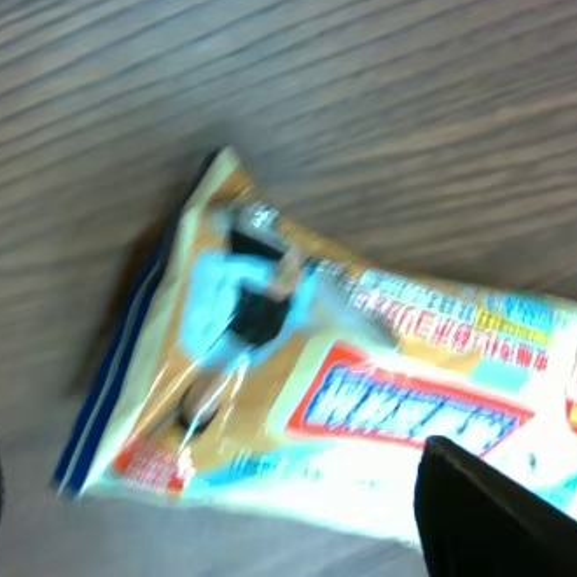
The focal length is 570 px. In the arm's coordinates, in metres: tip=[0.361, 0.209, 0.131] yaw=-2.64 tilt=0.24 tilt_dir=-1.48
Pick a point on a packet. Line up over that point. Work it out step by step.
Packet: pixel (299, 359)
Going straight down, the gripper lands at: (179, 298)
Offset right in the image ≈ 0.043 m
Offset up in the image ≈ -0.022 m
Image right, in the arm's axes = (cos(yaw), sin(yaw)) = (cos(-2.64), sin(-2.64)) = (-0.877, -0.481)
Image up, in the arm's axes = (-sin(yaw), cos(yaw)) = (0.481, -0.877)
Move = offset right * image right + offset up * image up = 0.043 * (-0.877, -0.481) + (-0.022) * (0.481, -0.877) = (-0.048, -0.001) m
Goal = tip + move = (0.361, 0.209) + (-0.048, -0.001) = (0.313, 0.208) m
Distance to move = sqrt((-0.048)^2 + (-0.001)^2) = 0.048 m
Lined up to begin with (within 0.02 m)? 0.048 >= 0.02, so no
